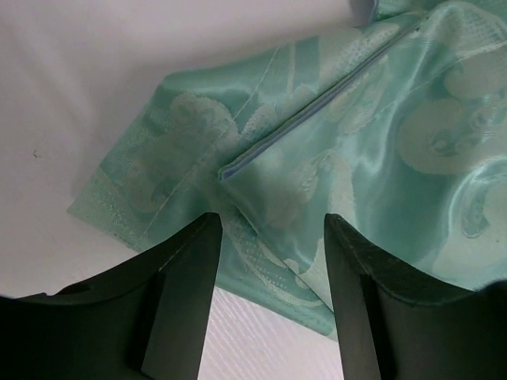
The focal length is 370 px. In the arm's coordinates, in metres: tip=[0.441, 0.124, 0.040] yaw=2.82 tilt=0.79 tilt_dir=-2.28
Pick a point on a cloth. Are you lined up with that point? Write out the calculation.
Cloth: pixel (424, 124)
Where the gripper would land, going straight down: (269, 220)
Offset right in the picture ≈ 0.071 m
Offset up in the picture ≈ 0.038 m
Picture right, in the arm's axes = (cos(yaw), sin(yaw)) = (cos(2.82), sin(2.82)) = (-0.949, 0.316)
Picture up, in the arm's axes = (-sin(yaw), cos(yaw)) = (-0.316, -0.949)
Move = offset right · picture right + offset up · picture up = 0.071 · (-0.949, 0.316) + 0.038 · (-0.316, -0.949) = (-0.079, -0.014) m
New position = tip + move = (0.441, 0.124) + (-0.079, -0.014) = (0.362, 0.110) m
Length of the move = √((-0.079)² + (-0.014)²) = 0.080 m
Lined up (within 0.02 m)? 0.080 ≥ 0.02, so no
